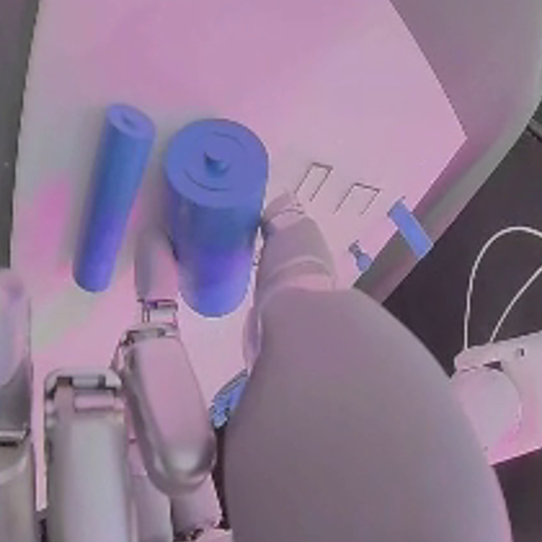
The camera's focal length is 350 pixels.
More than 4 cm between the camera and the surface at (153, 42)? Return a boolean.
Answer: True
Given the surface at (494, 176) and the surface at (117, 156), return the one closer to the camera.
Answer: surface at (117, 156)
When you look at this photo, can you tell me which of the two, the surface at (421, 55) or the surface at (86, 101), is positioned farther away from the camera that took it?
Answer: surface at (421, 55)
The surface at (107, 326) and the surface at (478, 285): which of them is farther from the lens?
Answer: surface at (478, 285)
